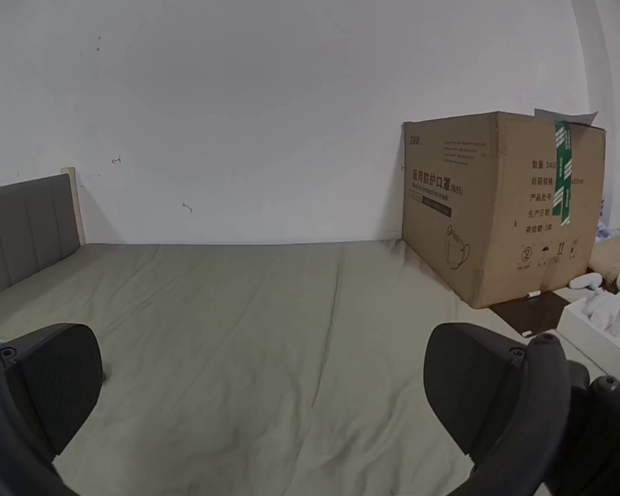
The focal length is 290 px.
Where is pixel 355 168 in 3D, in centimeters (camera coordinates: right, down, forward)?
(19.2, -31.7, 115.4)

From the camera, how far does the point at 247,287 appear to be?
0.850 meters

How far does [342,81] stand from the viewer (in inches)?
40.30

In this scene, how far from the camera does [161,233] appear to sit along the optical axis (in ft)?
3.848

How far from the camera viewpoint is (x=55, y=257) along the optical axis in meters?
0.910

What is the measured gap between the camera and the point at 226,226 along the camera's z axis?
1.186 meters

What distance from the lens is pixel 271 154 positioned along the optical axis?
1.101 meters

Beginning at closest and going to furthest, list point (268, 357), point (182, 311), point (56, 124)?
point (268, 357) < point (182, 311) < point (56, 124)

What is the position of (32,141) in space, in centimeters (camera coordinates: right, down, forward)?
(-140.7, -47.8, 93.7)

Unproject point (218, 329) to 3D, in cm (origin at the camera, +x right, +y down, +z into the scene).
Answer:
(-20.5, 19.7, 64.6)

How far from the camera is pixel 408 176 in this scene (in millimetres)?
1132

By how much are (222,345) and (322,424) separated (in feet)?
0.921

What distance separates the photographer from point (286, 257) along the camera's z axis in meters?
1.075

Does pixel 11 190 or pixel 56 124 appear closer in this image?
pixel 11 190

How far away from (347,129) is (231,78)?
513mm

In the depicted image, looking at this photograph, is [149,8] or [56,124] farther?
[56,124]

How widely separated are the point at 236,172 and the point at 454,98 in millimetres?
1015

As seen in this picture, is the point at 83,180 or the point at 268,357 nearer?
the point at 268,357

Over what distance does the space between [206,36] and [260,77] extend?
299 mm

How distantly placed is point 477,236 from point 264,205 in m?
0.800

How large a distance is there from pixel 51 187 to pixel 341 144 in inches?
49.24

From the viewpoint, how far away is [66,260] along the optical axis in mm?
916

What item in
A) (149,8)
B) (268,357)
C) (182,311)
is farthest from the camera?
(149,8)
